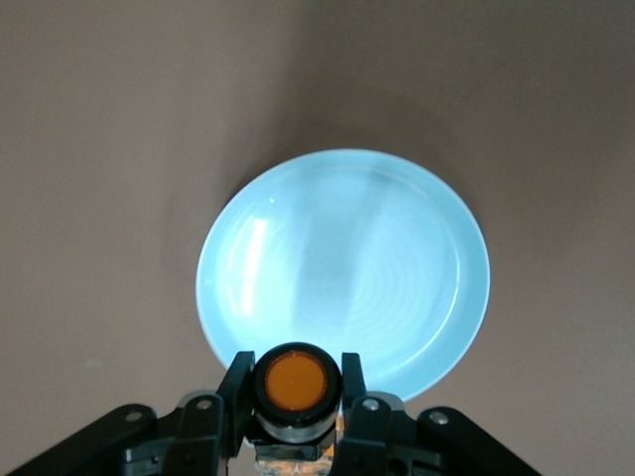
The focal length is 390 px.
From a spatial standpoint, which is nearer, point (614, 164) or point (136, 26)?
point (136, 26)

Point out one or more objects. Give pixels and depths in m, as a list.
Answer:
- orange switch [295,382]: 0.134 m

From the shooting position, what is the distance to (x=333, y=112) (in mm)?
223

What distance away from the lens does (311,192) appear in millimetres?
232

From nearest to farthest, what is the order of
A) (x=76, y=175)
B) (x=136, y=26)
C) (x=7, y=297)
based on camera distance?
(x=136, y=26) → (x=76, y=175) → (x=7, y=297)

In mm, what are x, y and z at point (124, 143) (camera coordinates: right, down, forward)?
(-116, -59, 226)

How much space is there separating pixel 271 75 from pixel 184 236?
0.112 metres

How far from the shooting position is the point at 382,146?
0.756 feet

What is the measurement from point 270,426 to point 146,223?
163mm

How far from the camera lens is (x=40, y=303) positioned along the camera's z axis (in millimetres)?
260

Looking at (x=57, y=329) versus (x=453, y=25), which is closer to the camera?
(x=453, y=25)

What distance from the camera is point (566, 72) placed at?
219mm

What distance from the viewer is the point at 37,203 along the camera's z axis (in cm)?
23.7

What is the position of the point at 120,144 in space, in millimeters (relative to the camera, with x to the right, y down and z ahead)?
(-118, -58, 226)

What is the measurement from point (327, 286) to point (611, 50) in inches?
8.42

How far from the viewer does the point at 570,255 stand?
257mm

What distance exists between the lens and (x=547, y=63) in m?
0.217

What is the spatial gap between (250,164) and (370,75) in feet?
0.283
